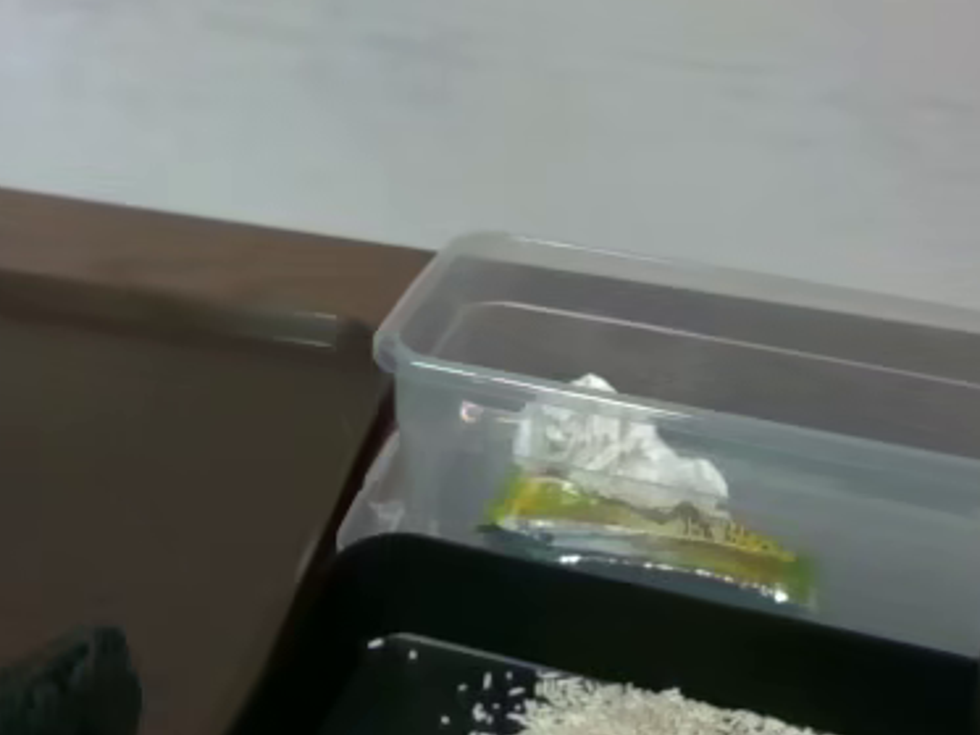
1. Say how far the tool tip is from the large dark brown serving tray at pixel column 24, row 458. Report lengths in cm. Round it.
~36 cm.
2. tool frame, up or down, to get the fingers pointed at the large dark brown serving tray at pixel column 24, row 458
Down.
